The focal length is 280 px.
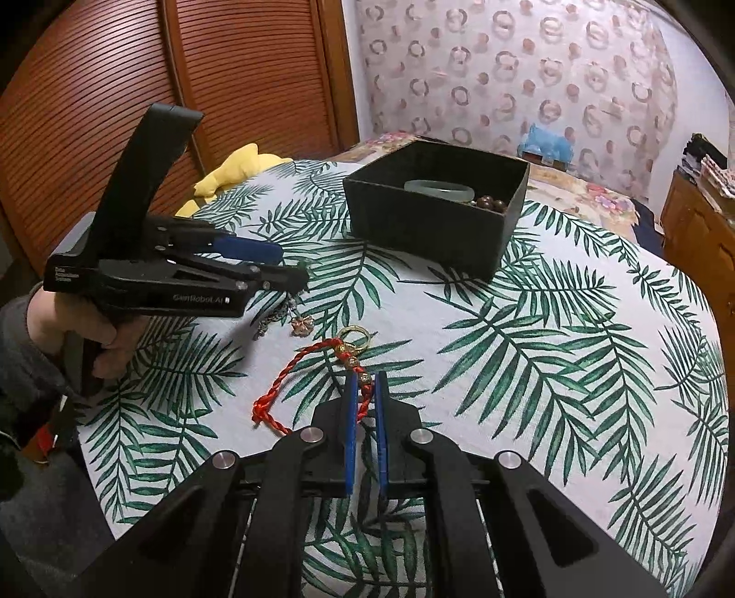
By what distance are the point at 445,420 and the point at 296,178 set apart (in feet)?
1.217

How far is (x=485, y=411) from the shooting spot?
133 millimetres

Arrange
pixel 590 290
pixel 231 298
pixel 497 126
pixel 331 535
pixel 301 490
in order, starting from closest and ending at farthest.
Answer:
pixel 301 490, pixel 331 535, pixel 231 298, pixel 590 290, pixel 497 126

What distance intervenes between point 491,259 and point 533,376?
8.2 centimetres

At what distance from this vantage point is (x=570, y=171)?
4.452ft

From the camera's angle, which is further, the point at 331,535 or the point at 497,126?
the point at 497,126

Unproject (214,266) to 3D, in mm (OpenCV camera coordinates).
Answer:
(-85, -25, 141)

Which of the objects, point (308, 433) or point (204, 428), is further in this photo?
point (204, 428)

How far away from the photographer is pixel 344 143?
4.301 ft

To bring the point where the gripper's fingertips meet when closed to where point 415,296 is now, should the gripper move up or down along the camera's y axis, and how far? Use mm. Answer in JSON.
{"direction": "up", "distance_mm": 46}

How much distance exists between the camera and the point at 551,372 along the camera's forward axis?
0.139 meters

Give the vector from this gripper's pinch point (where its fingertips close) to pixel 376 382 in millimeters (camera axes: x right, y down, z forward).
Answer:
(3, -7, -16)

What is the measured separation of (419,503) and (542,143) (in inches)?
79.91

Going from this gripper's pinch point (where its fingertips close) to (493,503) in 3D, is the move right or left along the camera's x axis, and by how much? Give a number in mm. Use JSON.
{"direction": "right", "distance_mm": 33}

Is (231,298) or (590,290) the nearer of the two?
(231,298)

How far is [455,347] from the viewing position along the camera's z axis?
161 millimetres

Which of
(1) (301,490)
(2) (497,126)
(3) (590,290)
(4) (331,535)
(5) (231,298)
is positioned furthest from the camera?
(2) (497,126)

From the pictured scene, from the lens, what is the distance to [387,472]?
2.72 inches

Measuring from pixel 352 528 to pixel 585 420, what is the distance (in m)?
0.136

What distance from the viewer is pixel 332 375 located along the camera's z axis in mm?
160

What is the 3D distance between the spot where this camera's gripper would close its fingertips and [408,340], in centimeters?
5.1

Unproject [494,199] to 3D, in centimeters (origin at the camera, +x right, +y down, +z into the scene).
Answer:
(13.0, -11.2, 25.1)

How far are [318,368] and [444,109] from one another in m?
2.139

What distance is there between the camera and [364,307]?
0.191m

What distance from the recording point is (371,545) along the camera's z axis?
9.6 centimetres

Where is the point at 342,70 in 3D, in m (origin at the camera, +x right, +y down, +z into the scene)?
(-0.181, -1.805, 1.559)

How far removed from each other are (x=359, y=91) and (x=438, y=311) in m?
2.399
